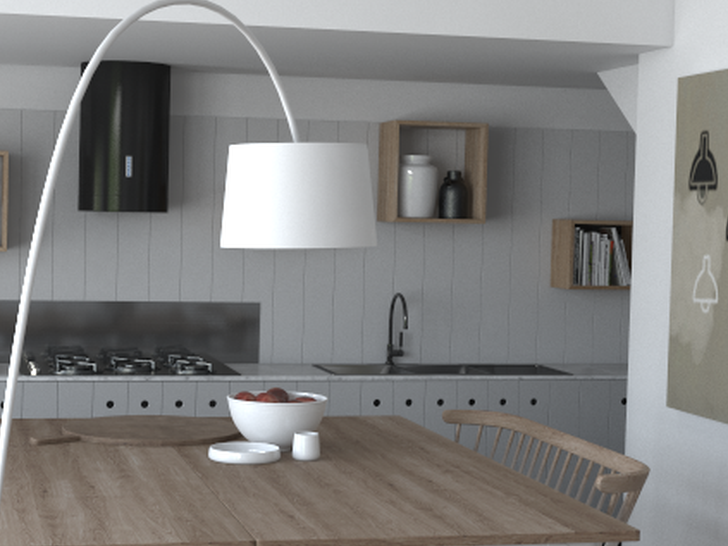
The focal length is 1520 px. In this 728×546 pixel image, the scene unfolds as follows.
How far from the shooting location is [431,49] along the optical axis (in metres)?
6.08

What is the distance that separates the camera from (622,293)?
7.90 metres

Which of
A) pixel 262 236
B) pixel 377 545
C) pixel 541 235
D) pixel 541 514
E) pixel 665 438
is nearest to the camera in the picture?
pixel 377 545

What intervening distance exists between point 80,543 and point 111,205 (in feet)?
11.9

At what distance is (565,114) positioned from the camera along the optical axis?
25.5 ft

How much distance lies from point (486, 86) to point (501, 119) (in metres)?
0.18

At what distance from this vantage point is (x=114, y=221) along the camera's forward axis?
23.6 ft

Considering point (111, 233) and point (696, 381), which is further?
point (111, 233)

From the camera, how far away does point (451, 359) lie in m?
7.67

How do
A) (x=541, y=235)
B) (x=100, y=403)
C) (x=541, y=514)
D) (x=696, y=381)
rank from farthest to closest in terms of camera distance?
(x=541, y=235), (x=100, y=403), (x=696, y=381), (x=541, y=514)

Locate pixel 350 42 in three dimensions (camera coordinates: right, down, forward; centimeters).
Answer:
(-6, -89, 589)

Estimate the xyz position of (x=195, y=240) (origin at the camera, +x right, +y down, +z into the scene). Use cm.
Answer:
(-82, -16, 730)

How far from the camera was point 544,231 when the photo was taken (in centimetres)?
777

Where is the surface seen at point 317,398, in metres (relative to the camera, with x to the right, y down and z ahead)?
(-0.15, 0.40, 4.81)

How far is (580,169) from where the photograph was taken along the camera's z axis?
780cm

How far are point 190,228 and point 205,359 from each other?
638 mm

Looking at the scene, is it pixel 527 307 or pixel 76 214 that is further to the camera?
pixel 527 307

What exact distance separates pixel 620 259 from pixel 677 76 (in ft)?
6.37

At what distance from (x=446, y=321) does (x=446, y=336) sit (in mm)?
78

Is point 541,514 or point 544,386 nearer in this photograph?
point 541,514

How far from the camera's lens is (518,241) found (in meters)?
7.73

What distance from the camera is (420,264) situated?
24.9ft

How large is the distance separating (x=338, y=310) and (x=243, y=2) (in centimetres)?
241
